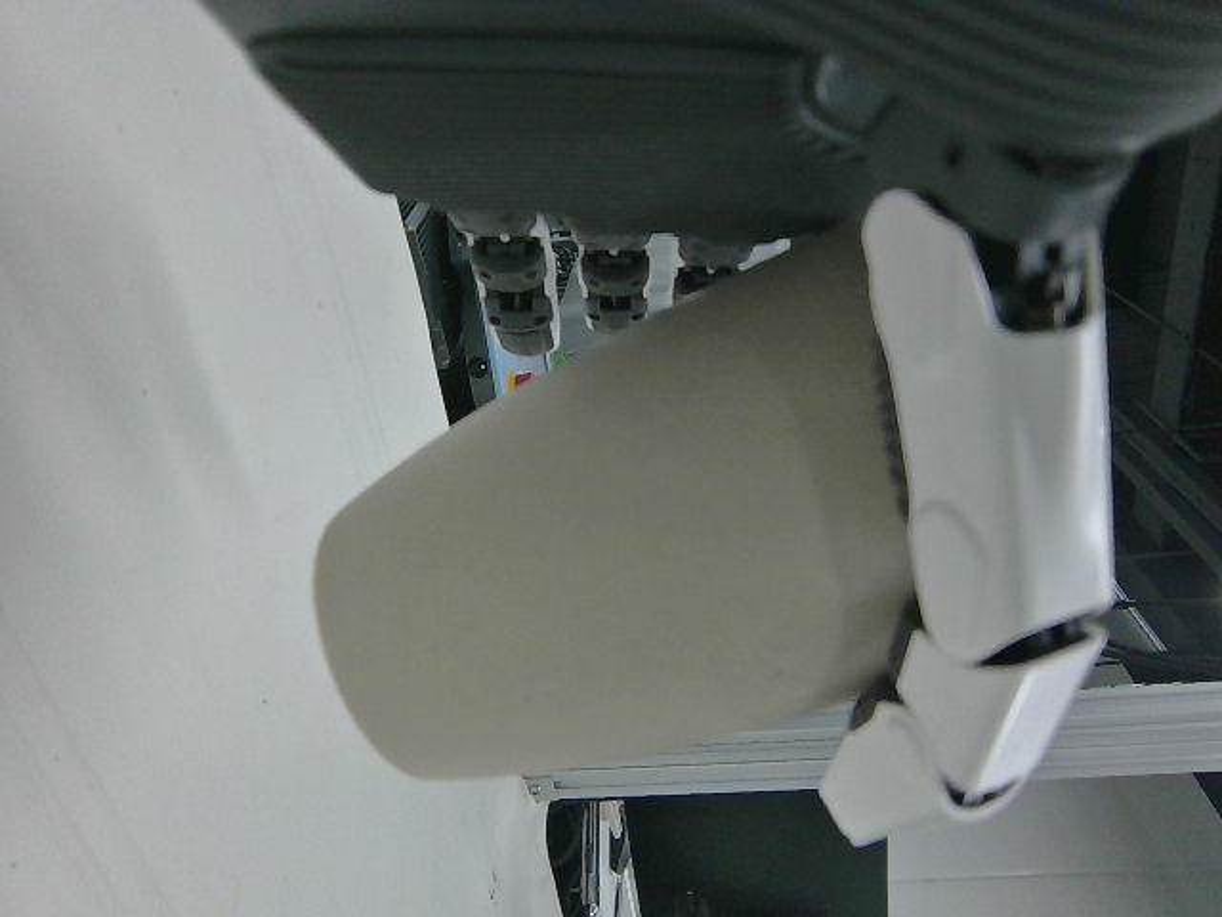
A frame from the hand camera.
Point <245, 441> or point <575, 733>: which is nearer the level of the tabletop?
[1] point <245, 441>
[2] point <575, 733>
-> 1
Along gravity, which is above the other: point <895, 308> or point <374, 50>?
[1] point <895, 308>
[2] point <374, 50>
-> 1
